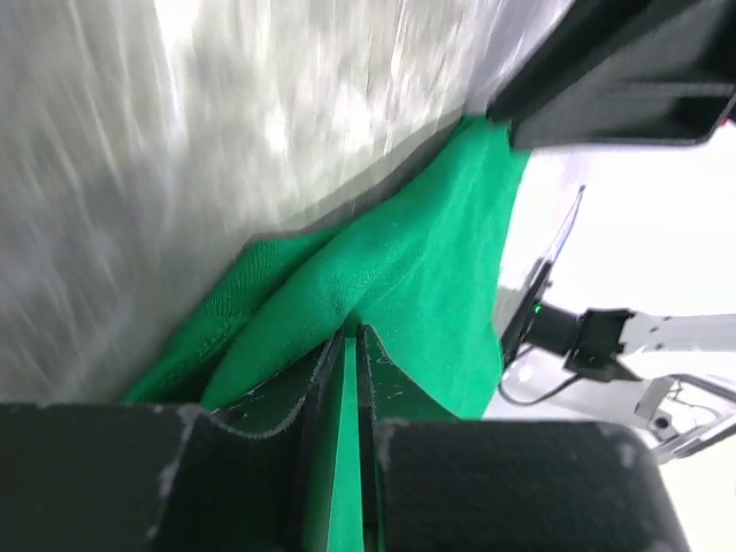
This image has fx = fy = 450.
foreground pick, the surface at [470, 181] vs the surface at [236, 411] ... The surface at [236, 411]
est. distance the surface at [87, 159] to the surface at [133, 125] ... 0.01 m
depth offset the surface at [466, 219] relative to the surface at [478, 464] ... 0.17 m
distance camera to the surface at [133, 125] ... 0.07 m
